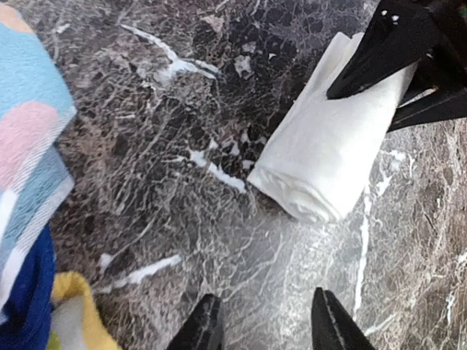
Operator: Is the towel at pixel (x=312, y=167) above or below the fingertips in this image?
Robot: above
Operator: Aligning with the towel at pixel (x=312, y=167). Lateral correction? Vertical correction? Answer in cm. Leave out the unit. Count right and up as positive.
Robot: 2.2, 1.3
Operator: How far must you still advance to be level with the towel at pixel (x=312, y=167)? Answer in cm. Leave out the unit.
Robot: 7.1
